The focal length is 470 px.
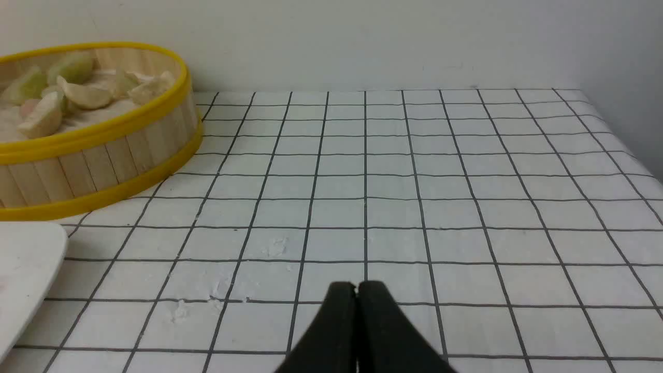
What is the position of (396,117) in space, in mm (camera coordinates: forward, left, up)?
(548, -64, 90)

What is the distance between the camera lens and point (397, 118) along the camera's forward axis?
1.788ft

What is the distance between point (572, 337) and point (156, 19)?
1.803ft

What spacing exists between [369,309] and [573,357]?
0.234m

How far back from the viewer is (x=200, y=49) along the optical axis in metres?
0.591

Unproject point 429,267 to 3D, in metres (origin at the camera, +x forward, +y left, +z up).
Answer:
(0.343, -0.064, -0.053)

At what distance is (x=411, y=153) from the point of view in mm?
479

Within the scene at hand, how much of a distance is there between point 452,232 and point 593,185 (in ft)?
0.497

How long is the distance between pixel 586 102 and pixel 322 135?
0.322 m

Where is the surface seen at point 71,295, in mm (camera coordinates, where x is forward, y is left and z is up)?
(329, 188, -70)

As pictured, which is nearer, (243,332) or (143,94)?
(243,332)

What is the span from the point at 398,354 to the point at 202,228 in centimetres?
32.9

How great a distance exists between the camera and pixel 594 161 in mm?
457

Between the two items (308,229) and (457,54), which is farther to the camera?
(457,54)

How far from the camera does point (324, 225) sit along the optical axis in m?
0.385

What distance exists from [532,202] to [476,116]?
0.171 metres

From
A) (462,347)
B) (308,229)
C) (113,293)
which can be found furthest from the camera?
(308,229)

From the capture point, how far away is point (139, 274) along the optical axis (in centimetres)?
34.4

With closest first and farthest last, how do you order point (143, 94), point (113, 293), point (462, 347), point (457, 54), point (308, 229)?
point (462, 347) → point (113, 293) → point (308, 229) → point (143, 94) → point (457, 54)

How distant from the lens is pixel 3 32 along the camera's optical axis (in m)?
0.584

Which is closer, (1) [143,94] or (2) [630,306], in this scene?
(2) [630,306]

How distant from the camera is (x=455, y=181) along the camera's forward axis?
1.427ft

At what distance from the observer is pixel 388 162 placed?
0.465 metres
